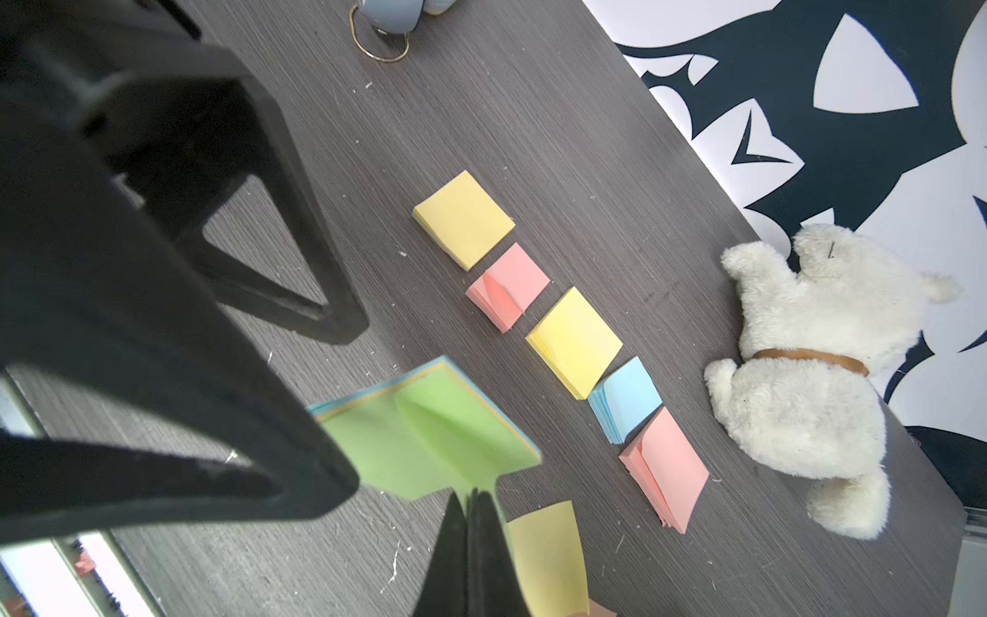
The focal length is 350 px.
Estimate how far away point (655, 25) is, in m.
0.476
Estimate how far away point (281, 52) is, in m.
0.336
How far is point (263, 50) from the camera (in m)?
0.330
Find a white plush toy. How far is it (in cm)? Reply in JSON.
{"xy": [830, 320], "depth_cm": 32.7}
